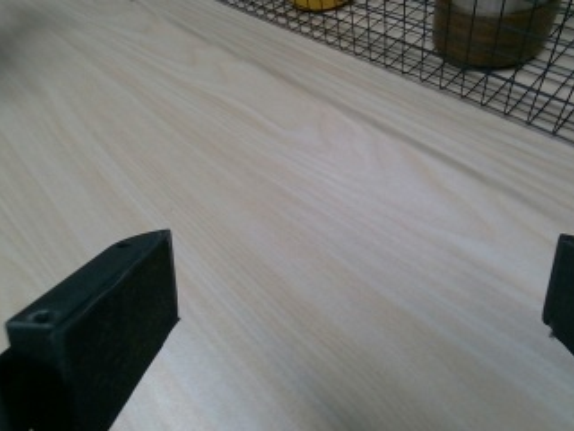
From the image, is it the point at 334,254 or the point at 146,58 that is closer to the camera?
the point at 334,254

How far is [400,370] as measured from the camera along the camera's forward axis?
0.141m

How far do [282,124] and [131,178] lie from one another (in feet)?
0.306

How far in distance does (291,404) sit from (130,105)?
0.230 meters

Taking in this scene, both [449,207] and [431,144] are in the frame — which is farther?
[431,144]

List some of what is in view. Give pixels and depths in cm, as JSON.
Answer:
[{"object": "metal cup", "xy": [490, 29], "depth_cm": 20.1}]

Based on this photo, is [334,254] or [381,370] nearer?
[381,370]

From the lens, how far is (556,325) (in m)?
0.082

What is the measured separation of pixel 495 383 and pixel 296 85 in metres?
0.201

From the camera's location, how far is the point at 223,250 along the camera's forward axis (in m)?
0.191

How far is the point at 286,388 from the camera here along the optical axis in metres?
0.147

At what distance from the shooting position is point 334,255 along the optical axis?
175 mm

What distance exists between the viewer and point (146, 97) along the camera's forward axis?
11.12 inches

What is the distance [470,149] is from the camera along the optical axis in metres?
0.192

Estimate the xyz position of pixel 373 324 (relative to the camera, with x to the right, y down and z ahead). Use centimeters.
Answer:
(3.5, 4.3, 15.3)

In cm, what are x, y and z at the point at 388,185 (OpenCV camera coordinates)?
(5.1, -1.5, 19.1)

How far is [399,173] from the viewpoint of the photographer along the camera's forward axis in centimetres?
19.4

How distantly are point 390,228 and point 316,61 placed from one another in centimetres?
14.4
